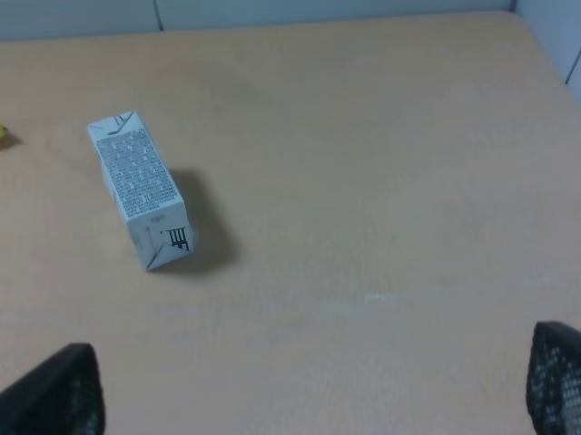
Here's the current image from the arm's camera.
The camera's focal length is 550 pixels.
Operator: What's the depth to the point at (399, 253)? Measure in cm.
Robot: 43.8 cm.
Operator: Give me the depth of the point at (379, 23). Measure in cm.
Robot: 67.0 cm.
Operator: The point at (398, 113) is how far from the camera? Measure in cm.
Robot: 55.5 cm.
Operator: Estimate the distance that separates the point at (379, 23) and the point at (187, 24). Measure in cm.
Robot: 23.1 cm.
